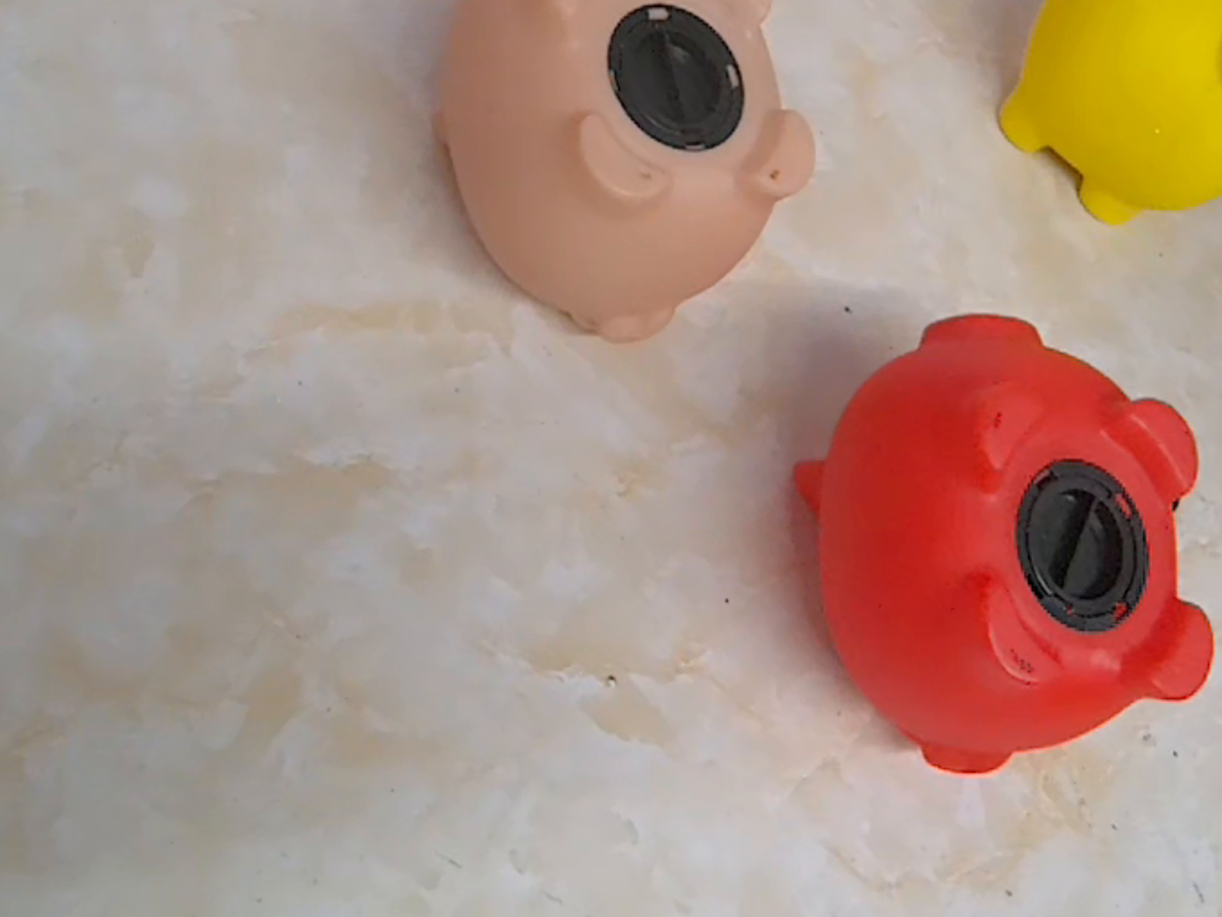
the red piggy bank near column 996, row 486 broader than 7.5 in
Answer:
no
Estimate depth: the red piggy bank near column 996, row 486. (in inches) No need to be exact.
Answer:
approximately 12 in
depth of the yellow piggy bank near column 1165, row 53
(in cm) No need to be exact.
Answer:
approximately 47 cm
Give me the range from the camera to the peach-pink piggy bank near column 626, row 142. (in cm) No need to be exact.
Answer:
approximately 33 cm
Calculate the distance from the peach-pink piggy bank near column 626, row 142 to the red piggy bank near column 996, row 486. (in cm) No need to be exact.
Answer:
approximately 13 cm
